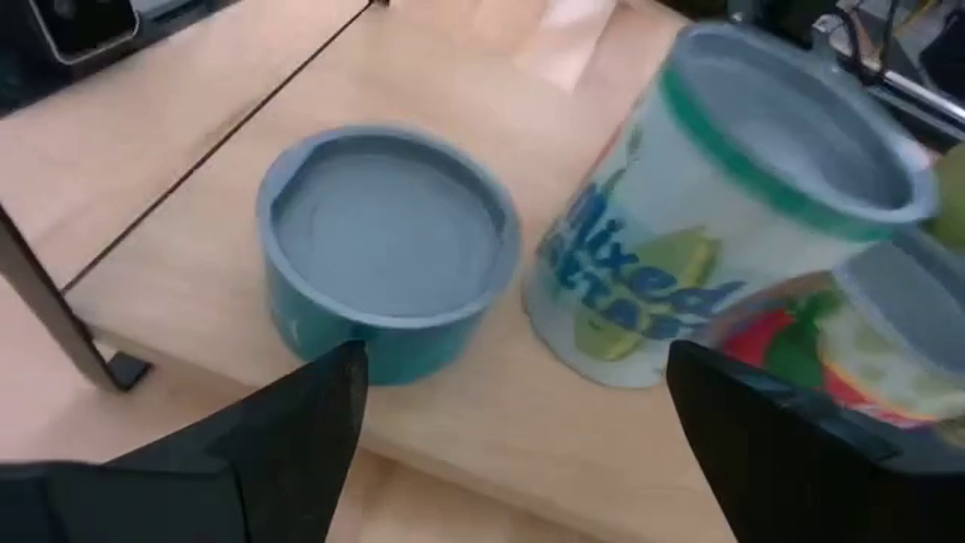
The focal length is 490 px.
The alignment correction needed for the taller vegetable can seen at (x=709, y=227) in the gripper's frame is 1.5 in right and 1.1 in up.
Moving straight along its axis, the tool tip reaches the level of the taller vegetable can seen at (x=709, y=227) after 0.2 in.
